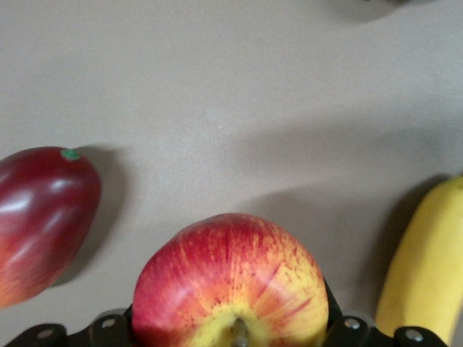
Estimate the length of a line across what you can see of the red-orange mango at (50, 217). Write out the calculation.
Actual size ≈ 8.6 cm
Opposite edges: (50, 147), (50, 285)
Apparent size = 285 − 147 = 138 px
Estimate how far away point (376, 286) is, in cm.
21.1
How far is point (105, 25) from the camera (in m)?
0.203
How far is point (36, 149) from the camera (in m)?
0.177
